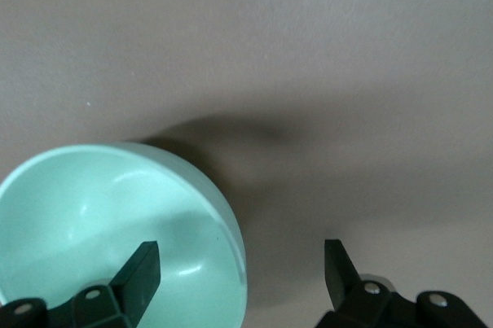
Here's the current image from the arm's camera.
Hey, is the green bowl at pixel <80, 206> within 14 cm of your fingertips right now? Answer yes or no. yes
